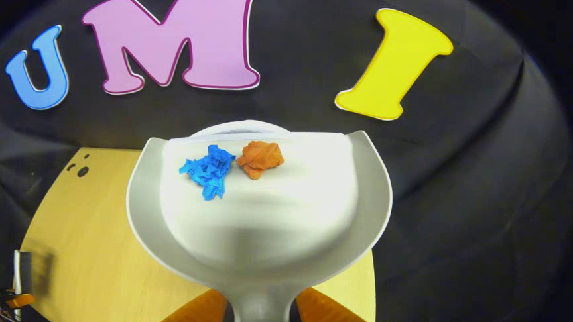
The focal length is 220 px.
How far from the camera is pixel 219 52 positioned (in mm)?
288

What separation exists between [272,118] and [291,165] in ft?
0.89

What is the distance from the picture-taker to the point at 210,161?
0.547ft

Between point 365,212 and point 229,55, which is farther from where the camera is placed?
point 229,55

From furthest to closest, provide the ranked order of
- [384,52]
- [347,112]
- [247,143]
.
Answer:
[347,112], [384,52], [247,143]

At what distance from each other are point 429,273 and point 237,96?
0.75 metres

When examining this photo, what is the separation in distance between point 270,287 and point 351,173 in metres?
0.11

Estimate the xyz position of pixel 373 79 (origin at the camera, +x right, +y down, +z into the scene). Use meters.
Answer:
(0.156, -0.167, 0.328)

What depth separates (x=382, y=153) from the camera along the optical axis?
0.49 meters

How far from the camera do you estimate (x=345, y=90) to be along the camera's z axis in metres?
0.36

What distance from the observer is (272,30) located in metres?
0.27

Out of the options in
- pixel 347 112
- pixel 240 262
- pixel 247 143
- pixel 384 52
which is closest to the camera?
pixel 240 262

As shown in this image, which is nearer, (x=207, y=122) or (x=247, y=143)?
(x=247, y=143)

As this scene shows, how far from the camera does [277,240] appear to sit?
13.6 centimetres

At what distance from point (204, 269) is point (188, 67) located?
1.157 ft

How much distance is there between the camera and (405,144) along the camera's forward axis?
0.45 m

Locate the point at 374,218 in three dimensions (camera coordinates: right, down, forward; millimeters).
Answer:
(60, 41, 129)

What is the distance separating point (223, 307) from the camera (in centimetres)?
8.3

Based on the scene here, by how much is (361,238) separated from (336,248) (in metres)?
0.02

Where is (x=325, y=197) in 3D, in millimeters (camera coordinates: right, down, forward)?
(30, 30, 158)

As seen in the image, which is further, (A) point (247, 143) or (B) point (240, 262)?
(A) point (247, 143)

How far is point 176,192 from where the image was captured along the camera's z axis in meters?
0.15

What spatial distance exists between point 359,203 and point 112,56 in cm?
45.9
